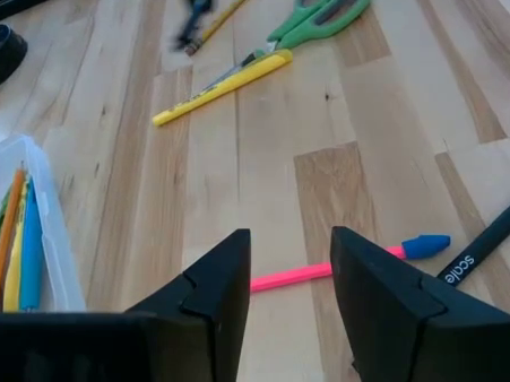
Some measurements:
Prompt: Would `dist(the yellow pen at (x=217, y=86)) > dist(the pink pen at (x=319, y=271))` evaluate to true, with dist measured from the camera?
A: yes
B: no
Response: A

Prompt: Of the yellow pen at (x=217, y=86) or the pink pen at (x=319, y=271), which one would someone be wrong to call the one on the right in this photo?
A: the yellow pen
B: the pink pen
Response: A

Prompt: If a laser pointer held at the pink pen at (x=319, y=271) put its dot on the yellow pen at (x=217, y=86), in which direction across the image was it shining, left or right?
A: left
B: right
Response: A

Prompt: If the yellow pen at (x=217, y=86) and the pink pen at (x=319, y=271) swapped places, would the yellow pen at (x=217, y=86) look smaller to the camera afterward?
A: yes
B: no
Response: B

